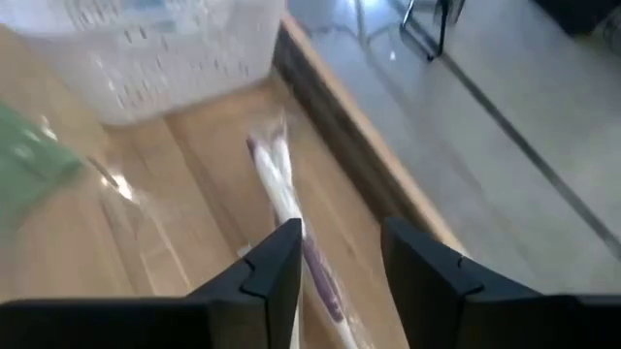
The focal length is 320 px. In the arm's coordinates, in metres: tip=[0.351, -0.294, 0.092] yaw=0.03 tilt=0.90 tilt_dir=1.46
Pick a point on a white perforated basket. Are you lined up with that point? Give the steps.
White perforated basket: pixel (149, 54)
Spot straight below the gripper: (310, 278)
Error right in the image ≈ -0.094 m
Error up in the image ≈ 0.095 m
Image right, in the arm's axes = (cos(yaw), sin(yaw)) = (cos(0.03), sin(0.03)) = (1.000, 0.030)
Image up, in the arm's axes = (-sin(yaw), cos(yaw)) = (-0.030, 1.000)
Move = error right * image right + error up * image up = -0.094 * (1.000, 0.030) + 0.095 * (-0.030, 1.000) = (-0.097, 0.092) m
Goal = tip + move = (0.351, -0.294) + (-0.097, 0.092) = (0.254, -0.202) m
Length of the move = sqrt((-0.097)^2 + 0.092^2) = 0.134 m
Lined up (within 0.02 m)? 0.134 >= 0.02, so no
